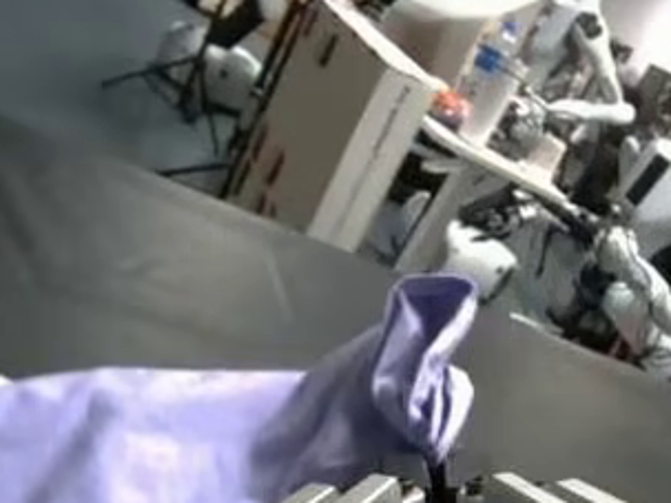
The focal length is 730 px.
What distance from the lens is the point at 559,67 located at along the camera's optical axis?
2988mm

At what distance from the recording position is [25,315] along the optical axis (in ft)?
1.244

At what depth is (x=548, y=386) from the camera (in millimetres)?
624

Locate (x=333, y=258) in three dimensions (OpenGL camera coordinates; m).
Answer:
(0.000, -0.006, -0.634)

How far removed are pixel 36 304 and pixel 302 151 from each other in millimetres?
1234

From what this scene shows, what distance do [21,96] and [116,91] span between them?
0.574 meters

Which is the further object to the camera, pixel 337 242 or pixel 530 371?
pixel 337 242

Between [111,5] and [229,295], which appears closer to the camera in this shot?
[229,295]

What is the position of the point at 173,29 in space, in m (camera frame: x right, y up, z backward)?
(-0.816, 1.128, -3.875)

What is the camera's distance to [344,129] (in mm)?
1396

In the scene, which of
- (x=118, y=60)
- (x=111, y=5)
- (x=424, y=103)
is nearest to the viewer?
(x=424, y=103)

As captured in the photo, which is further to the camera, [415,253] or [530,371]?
[415,253]

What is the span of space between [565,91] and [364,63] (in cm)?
190.4

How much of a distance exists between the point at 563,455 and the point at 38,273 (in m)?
0.378

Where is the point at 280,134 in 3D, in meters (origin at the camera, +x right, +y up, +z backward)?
(-0.128, 0.280, -1.787)

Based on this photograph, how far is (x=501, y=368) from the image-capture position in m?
0.606

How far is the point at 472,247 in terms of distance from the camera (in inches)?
121.09

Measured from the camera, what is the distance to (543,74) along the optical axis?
2975 mm

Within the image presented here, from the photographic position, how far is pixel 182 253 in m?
0.514

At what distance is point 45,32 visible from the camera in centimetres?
354.2

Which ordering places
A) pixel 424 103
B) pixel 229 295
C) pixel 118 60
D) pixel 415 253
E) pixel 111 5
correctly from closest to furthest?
pixel 229 295
pixel 424 103
pixel 415 253
pixel 118 60
pixel 111 5

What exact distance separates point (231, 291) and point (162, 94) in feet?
10.699

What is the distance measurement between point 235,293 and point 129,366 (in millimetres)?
127
